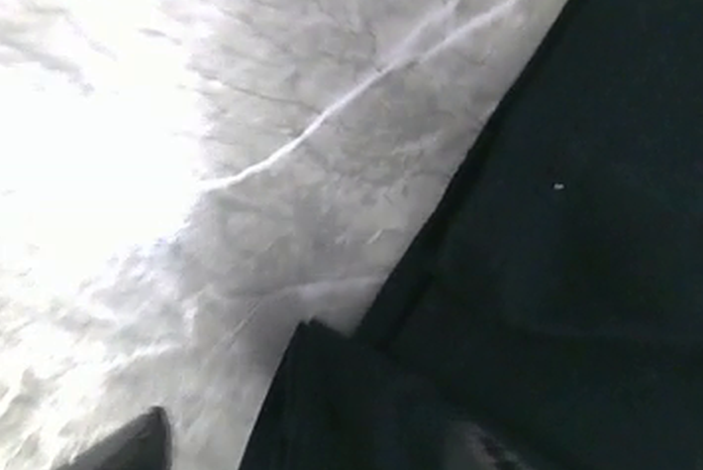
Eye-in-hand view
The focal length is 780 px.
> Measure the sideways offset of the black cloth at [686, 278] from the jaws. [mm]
right 83
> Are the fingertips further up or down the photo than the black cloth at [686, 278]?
down
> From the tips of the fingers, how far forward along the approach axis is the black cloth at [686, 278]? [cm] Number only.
4.0
